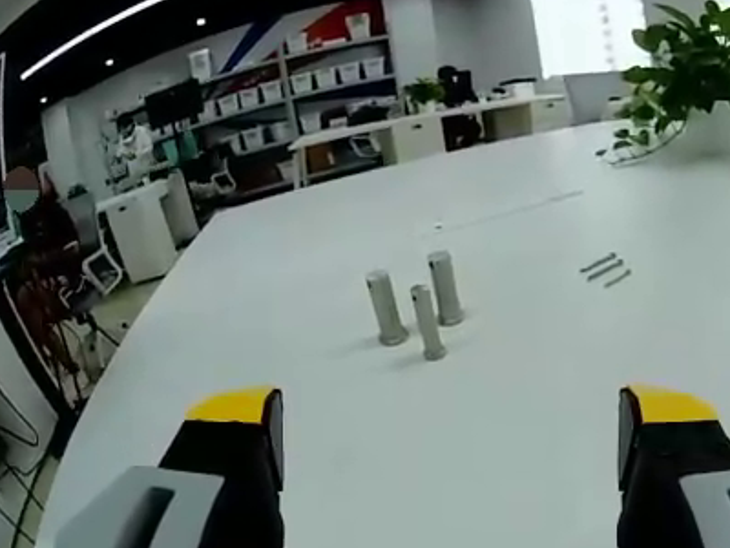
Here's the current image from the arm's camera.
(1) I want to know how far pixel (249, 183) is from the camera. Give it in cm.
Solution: 527
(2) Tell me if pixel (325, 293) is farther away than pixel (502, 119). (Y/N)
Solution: N
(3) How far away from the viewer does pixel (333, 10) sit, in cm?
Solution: 479
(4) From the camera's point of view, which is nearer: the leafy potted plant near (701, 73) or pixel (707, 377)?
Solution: pixel (707, 377)
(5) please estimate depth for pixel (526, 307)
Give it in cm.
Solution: 33
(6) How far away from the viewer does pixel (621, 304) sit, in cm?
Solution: 29
